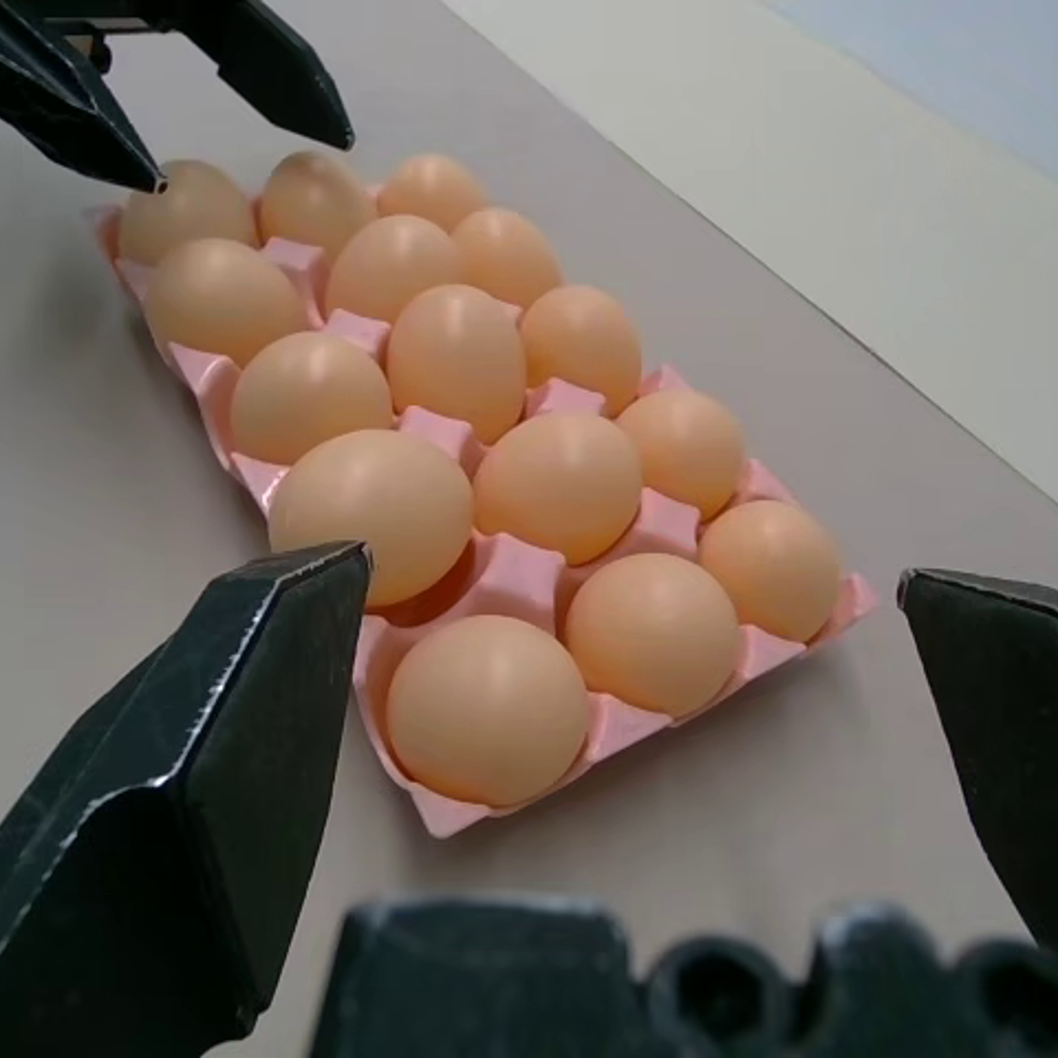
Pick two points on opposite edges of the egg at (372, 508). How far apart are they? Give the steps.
Physical size ≈ 4.2 cm
Edge pixels: (296, 463), (457, 558)
Size in pixels = √((457 - 296)² + (558 - 463)²) = 187 px
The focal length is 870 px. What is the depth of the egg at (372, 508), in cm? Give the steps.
Distance = focal length · physical size / size in pixels = 870 · 4.2 / 187 = 19.5 cm
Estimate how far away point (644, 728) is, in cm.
19.1
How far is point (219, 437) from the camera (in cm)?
22.4
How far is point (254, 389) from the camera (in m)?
0.215
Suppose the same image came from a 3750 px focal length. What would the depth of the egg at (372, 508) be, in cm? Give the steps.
Distance = focal length · physical size / size in pixels = 3750 · 4.2 / 187 = 84.2 cm
